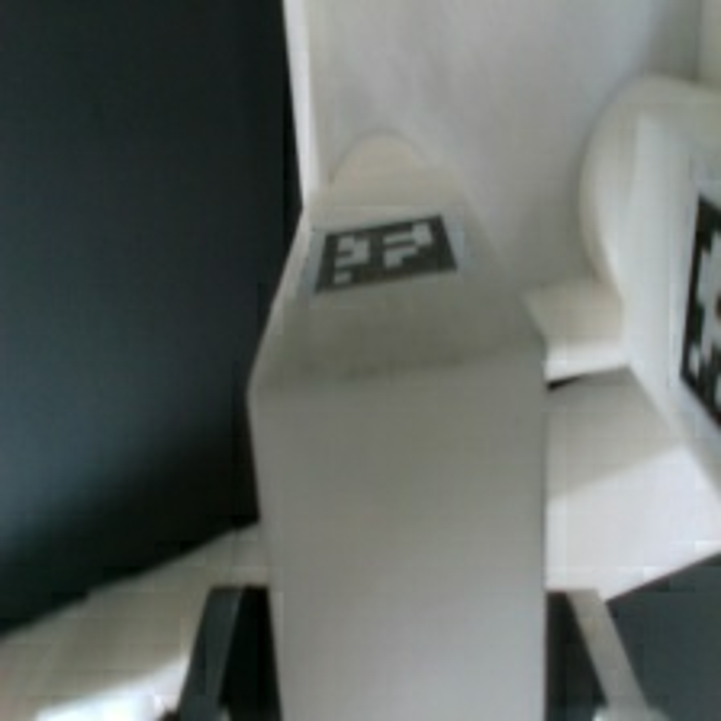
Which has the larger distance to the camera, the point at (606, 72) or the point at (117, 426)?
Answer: the point at (117, 426)
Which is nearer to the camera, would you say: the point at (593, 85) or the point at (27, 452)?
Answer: the point at (593, 85)
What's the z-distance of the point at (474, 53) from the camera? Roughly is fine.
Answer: 5 inches
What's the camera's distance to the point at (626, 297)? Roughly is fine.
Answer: 5 inches
